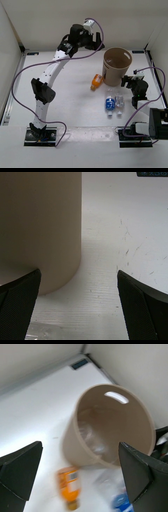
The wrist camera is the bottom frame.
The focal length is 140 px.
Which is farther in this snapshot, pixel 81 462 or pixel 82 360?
pixel 82 360

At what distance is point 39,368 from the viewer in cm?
55.8

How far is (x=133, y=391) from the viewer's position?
713mm

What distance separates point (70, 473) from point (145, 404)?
542mm

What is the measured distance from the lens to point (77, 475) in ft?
1.31

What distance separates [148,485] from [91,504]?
430mm

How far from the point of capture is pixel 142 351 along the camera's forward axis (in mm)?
567

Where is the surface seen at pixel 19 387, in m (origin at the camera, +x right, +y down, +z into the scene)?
(-0.239, -0.152, 0.510)

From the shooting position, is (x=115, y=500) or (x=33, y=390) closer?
(x=115, y=500)

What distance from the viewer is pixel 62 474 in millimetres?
391

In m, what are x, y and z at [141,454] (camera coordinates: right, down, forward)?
(0.044, 0.020, 0.104)

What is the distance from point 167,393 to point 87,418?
41.2 cm

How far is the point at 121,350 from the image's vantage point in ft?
2.05

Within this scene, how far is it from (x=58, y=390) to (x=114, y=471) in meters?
0.38

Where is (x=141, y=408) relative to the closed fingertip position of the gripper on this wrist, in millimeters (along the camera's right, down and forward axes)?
(149, -68, 194)

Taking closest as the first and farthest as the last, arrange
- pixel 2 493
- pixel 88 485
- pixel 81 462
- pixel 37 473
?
pixel 2 493 → pixel 81 462 → pixel 37 473 → pixel 88 485

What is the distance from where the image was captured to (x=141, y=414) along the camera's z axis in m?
0.35

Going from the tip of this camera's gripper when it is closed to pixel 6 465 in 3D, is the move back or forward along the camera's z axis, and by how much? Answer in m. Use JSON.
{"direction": "back", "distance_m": 0.064}

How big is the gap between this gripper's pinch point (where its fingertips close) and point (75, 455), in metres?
0.21

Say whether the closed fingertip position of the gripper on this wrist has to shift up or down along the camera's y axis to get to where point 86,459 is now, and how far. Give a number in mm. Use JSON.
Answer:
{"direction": "down", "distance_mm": 53}

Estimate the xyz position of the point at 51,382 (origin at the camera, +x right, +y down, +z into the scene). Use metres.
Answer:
(-0.133, -0.184, 0.558)

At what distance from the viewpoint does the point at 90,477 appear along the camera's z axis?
18.74 inches

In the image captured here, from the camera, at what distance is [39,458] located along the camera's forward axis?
0.472ft

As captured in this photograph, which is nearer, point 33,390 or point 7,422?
point 7,422

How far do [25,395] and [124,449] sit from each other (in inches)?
18.72

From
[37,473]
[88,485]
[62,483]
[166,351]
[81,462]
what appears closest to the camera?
[81,462]

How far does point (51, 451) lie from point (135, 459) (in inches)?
15.74
